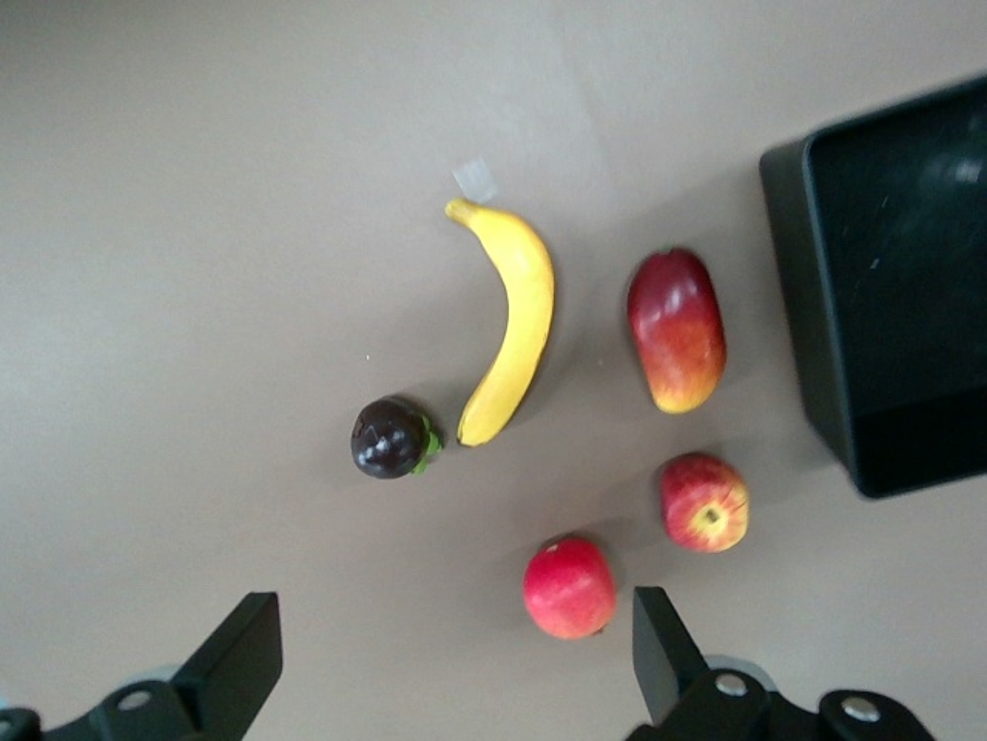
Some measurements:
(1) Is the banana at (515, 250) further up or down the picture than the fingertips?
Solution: Up.
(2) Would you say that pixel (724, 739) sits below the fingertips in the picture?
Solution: Yep.
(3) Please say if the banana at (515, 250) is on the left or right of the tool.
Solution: right
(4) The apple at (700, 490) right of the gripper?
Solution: Yep.
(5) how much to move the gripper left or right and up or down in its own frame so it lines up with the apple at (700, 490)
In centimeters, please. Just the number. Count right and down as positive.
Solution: (16.0, 4.6)
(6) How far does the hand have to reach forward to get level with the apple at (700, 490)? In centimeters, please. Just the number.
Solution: 27.6
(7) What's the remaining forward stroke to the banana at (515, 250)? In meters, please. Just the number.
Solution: 0.270
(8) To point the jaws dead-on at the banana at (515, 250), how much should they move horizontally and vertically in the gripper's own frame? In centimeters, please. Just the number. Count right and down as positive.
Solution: (2.2, -12.8)
